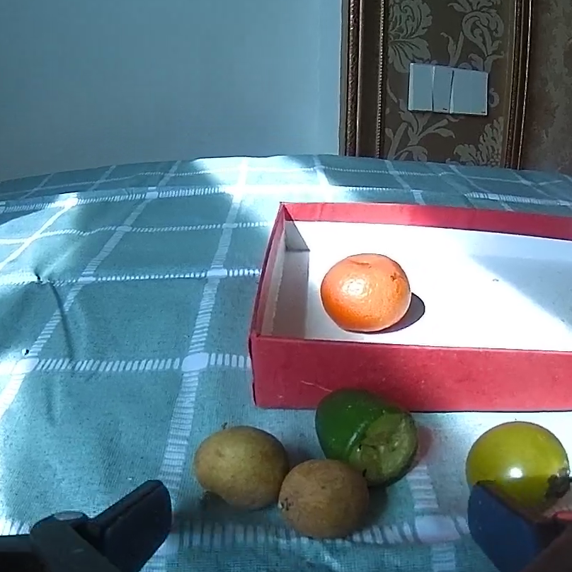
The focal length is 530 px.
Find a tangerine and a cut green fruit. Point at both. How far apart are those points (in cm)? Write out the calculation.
Tangerine: at (364, 292), depth ≈ 24.9 cm
Cut green fruit: at (369, 433), depth ≈ 17.1 cm
Gap across the image ≈ 5.6 cm
Depth gap = 24.9 − 17.1 = 7.8 cm
Total distance = √(gap across the image² + depth gap²) = √(5.6² + 7.8²) = 9.6 cm
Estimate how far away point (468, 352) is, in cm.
19.5
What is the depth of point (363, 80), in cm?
80.0
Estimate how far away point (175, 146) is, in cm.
82.6
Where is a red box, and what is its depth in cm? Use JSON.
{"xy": [530, 299], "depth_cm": 31.0}
